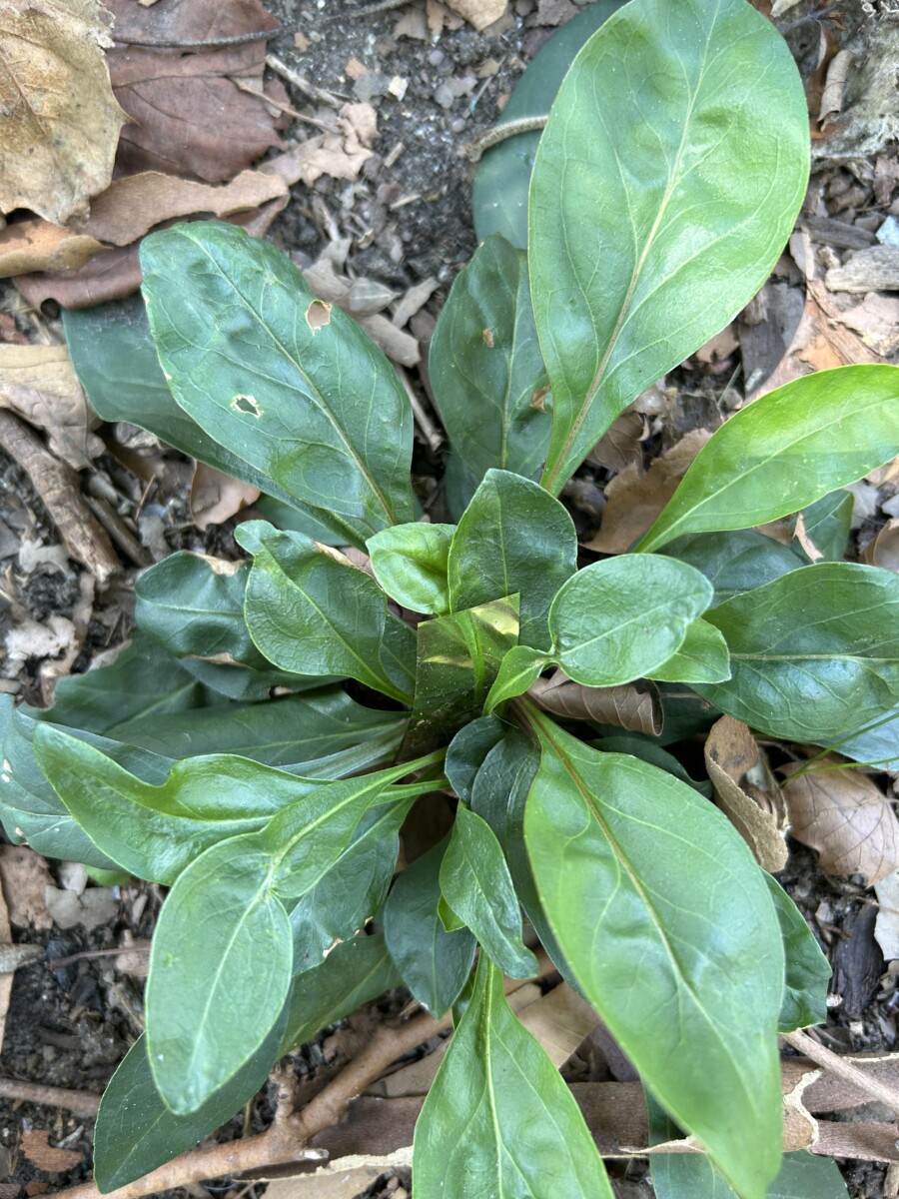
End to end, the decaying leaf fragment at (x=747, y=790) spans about 1.6 inches.
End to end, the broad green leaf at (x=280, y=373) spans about 3.6 inches.
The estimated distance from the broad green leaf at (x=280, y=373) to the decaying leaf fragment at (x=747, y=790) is 6.3 inches.
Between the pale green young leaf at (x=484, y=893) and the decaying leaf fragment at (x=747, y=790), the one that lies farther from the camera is the decaying leaf fragment.
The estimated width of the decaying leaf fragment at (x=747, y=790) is 0.6 inches.
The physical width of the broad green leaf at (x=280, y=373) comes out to 1.7 inches.
